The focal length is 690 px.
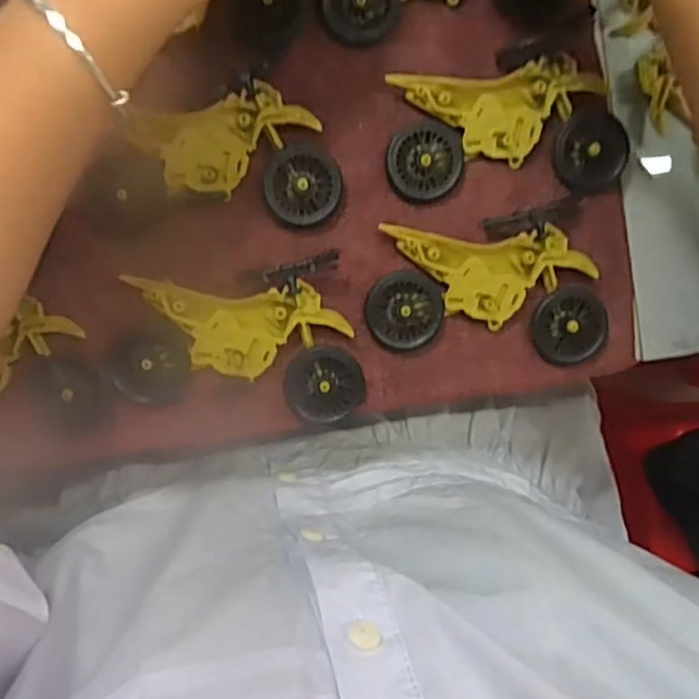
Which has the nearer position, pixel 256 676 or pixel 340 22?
pixel 256 676

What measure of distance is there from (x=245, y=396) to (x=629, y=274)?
208mm

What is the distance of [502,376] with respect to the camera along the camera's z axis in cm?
34.9

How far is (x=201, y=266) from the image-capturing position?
329mm

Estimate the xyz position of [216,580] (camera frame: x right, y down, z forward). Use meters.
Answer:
(-0.051, 0.088, 0.263)

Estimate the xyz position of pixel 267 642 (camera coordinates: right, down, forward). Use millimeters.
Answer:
(-27, 97, 228)

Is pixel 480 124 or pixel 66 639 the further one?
pixel 480 124

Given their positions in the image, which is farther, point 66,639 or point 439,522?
point 439,522

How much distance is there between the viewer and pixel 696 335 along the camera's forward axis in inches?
14.37

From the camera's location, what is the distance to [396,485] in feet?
1.156

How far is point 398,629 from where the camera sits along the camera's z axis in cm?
23.6

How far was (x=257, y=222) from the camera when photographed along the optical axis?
0.329 m

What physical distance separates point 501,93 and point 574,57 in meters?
0.038

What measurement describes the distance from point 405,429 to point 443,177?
0.490 ft

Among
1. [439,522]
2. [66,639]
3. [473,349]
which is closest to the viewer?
[66,639]

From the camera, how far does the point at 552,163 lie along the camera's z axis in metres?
0.341

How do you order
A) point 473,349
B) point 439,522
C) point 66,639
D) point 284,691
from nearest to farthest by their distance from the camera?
1. point 284,691
2. point 66,639
3. point 439,522
4. point 473,349

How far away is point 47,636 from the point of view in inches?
9.06

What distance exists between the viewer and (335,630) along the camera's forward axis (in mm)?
234

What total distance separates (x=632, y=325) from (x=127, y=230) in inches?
10.19

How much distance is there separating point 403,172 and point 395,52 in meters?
0.059

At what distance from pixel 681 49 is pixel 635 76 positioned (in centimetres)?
8.7

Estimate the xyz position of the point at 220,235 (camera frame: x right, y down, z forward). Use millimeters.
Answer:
(-62, -54, 328)
